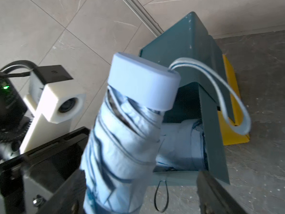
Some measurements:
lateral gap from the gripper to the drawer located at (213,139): Right 9.3 cm.
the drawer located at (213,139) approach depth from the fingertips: 11.1 cm.
